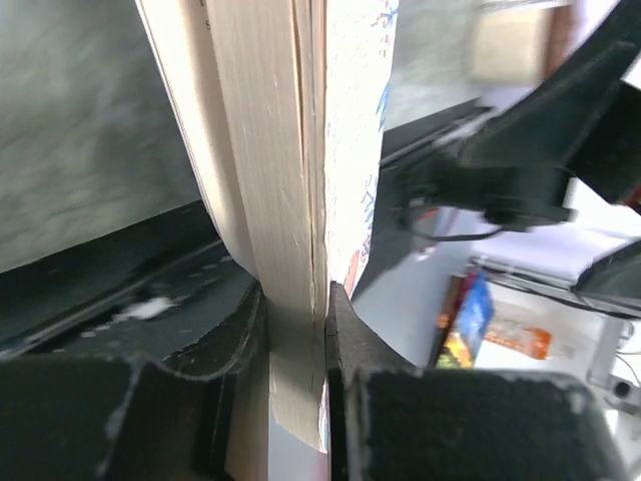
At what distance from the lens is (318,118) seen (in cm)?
7.9

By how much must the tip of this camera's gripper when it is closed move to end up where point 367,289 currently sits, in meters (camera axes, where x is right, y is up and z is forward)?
(0.056, -0.030, 0.261)

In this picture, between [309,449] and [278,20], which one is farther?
[309,449]

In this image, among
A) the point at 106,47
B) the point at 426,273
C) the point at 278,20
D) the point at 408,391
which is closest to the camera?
the point at 408,391

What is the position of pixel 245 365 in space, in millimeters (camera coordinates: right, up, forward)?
(-16, -26, 84)

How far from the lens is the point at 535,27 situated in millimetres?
472

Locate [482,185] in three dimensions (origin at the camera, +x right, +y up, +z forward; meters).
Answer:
(0.184, 0.064, 0.440)

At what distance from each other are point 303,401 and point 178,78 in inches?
4.47

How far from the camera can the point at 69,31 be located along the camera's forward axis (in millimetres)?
147

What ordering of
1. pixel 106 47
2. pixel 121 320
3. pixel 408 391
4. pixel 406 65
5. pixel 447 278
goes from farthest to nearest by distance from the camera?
1. pixel 447 278
2. pixel 406 65
3. pixel 121 320
4. pixel 106 47
5. pixel 408 391

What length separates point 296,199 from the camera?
0.295 feet

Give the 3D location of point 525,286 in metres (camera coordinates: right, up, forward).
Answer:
(0.389, -0.081, 0.734)

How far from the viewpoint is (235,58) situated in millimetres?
76

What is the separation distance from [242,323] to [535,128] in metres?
0.18

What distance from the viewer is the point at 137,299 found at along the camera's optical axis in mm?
196

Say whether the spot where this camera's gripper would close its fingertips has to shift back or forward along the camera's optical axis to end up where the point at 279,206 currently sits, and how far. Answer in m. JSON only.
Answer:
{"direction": "back", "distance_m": 0.056}

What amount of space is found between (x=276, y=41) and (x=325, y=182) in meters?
0.03

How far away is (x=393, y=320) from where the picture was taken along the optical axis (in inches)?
19.78

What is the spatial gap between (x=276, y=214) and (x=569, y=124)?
0.617 feet

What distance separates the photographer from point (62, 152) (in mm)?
154

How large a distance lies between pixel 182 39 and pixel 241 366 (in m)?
0.07

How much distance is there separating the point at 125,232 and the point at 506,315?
0.86 meters

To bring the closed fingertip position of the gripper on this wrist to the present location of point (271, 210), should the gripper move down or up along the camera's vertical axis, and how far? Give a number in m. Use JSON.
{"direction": "up", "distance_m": 0.025}

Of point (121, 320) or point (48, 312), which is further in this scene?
point (121, 320)

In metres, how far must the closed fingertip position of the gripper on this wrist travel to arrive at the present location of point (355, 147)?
0.06

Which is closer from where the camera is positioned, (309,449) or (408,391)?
(408,391)

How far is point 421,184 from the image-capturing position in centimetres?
45.7
